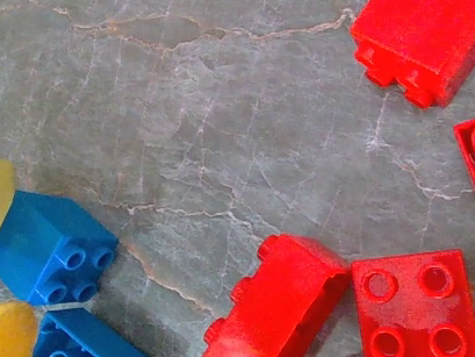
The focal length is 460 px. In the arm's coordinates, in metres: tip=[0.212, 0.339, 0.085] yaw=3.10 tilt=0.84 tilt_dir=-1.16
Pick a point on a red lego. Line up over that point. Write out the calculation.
Red lego: pixel (438, 8)
Where the gripper would land: (337, 311)
Error right in the image: about 0.039 m
Error up in the image: about 0.084 m
Image right, in the arm's axes = (cos(yaw), sin(yaw)) = (cos(3.10), sin(3.10)) = (-0.999, 0.042)
Image up, in the arm's axes = (-sin(yaw), cos(yaw)) = (-0.042, -0.999)
Move = error right * image right + error up * image up = 0.039 * (-0.999, 0.042) + 0.084 * (-0.042, -0.999) = (-0.042, -0.082) m
Target = tip + move = (0.212, 0.339) + (-0.042, -0.082) = (0.170, 0.257) m
Length of the move = sqrt((-0.042)^2 + (-0.082)^2) = 0.092 m
Lined up already (within 0.02 m)? 0.092 >= 0.02, so no
